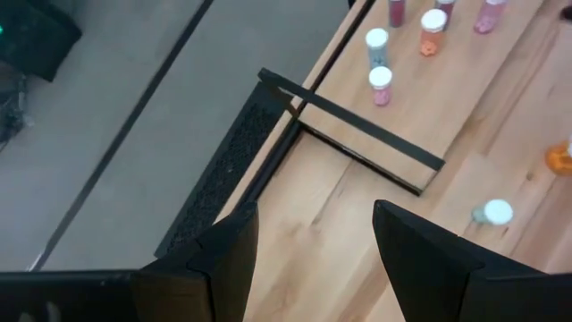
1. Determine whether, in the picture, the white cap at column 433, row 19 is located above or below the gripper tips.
Above.
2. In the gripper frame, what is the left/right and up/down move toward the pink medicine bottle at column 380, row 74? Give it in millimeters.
right 98, up 38
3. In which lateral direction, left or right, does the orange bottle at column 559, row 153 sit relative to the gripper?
right
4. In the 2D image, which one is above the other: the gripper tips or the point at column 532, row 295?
The gripper tips.
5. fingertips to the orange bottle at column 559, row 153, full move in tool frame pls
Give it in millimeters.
right 311, down 49, forward 230
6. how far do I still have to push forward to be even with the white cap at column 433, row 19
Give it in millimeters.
280
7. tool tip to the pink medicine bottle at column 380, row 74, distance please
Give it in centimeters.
28.3
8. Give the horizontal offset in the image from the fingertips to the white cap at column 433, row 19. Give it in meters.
right 0.160
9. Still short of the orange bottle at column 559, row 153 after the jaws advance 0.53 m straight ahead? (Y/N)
N.
